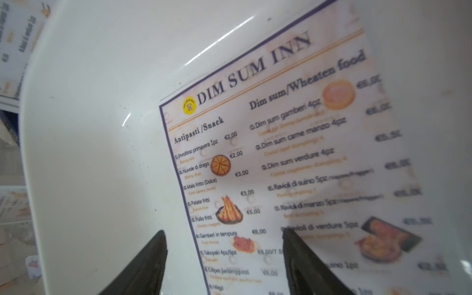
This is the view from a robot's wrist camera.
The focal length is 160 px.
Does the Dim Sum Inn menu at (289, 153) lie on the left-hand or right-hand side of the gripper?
right

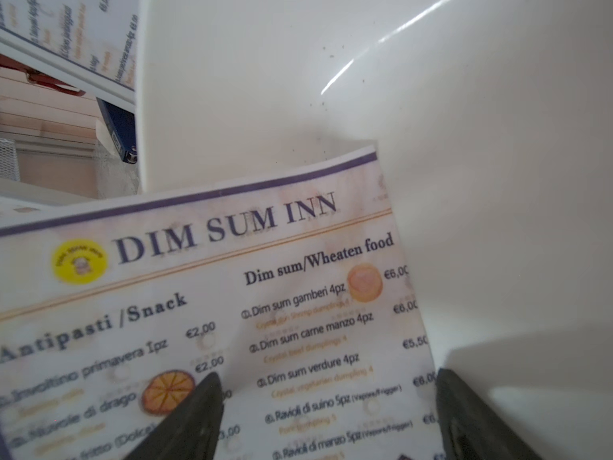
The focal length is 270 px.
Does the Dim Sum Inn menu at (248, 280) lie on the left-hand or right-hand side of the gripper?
left

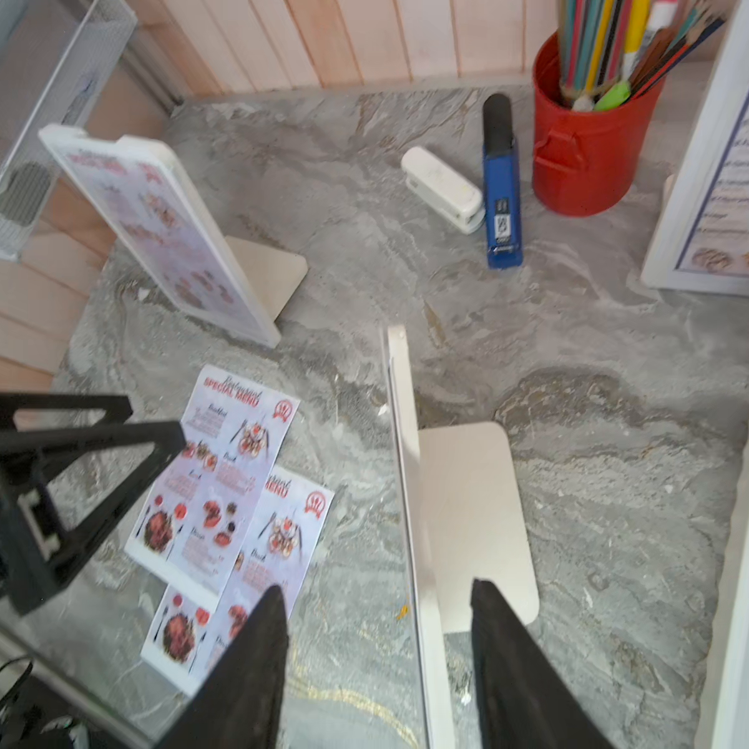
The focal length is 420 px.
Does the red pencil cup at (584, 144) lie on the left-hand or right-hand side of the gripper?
right

